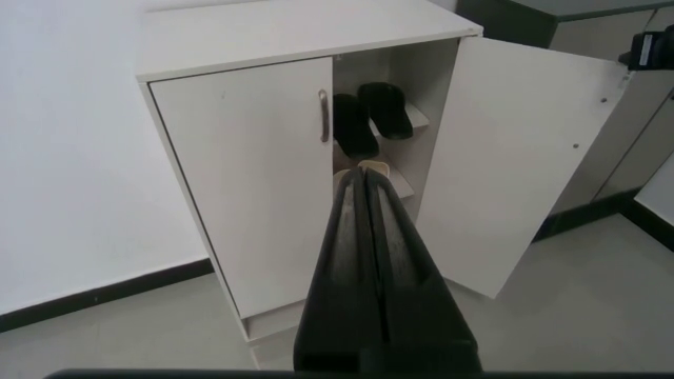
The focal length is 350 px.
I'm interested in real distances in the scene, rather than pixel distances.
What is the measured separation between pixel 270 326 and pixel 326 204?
47.4 centimetres

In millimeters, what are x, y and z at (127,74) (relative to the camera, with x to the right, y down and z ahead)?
(-390, -226, 643)

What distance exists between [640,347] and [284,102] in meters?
1.22

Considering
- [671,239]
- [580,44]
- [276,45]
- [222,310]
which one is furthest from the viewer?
[671,239]

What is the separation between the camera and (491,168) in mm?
666

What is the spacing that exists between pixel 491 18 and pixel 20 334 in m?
1.43

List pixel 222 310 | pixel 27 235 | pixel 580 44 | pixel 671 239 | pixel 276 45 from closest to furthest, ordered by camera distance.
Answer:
pixel 276 45 < pixel 580 44 < pixel 27 235 < pixel 222 310 < pixel 671 239

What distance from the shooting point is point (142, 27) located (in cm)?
52.3

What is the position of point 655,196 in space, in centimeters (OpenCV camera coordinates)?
(123.2, 0.9, 131.0)

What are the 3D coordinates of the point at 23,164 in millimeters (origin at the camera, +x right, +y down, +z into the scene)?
(-630, -59, 692)

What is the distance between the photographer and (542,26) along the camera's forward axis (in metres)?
0.61

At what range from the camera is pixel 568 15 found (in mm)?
592

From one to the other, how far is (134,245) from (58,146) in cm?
32.7

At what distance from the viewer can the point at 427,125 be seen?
727mm

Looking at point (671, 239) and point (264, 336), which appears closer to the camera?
point (264, 336)

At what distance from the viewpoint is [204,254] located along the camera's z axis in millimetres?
1019

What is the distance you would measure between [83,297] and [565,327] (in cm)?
139.5

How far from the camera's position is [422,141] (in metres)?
0.76

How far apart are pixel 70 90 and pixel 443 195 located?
769 millimetres

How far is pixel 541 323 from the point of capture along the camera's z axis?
1.01 metres

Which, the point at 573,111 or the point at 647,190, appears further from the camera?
the point at 647,190

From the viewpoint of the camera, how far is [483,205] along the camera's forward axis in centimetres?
72.4

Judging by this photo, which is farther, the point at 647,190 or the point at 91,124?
the point at 647,190
